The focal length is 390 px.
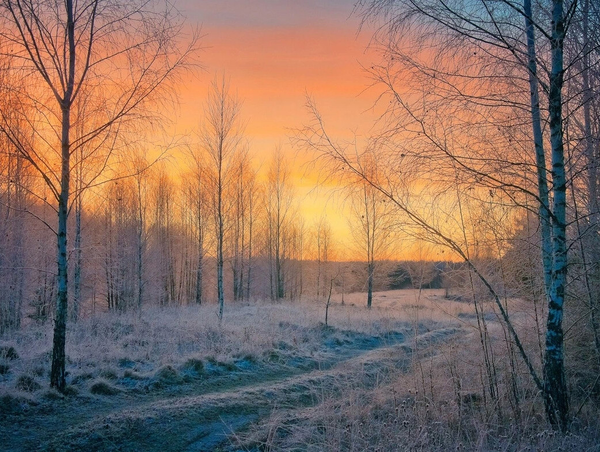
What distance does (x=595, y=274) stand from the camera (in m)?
5.48

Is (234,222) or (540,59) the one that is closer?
(540,59)

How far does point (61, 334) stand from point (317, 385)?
4.70 metres

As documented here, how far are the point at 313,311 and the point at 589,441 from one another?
16831 millimetres

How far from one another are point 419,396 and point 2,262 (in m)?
15.2

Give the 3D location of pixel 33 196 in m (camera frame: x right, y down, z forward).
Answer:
(-10.59, -1.15, 15.29)

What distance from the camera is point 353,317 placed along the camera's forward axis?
17891 mm

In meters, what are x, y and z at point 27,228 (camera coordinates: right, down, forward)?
(-11.54, 0.09, 16.31)

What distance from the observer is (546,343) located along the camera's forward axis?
4.19 meters

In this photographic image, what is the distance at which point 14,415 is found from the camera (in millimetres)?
5254

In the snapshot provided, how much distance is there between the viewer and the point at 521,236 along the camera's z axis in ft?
19.6

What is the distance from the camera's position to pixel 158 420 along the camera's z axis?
5.45m

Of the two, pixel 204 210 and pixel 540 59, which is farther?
pixel 204 210

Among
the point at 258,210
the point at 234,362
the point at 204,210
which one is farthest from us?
the point at 258,210

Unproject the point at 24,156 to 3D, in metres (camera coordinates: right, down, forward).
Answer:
(-4.21, -1.06, 5.89)

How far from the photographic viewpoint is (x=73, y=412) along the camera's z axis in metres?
5.60

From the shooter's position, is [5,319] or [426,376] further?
[5,319]

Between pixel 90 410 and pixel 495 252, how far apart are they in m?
6.44

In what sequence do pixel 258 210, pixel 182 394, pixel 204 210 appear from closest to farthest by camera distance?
pixel 182 394
pixel 204 210
pixel 258 210

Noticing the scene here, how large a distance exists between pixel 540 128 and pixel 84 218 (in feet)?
68.4

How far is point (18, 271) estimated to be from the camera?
16141 mm

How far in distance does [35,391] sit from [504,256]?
295 inches

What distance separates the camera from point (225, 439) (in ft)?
16.8
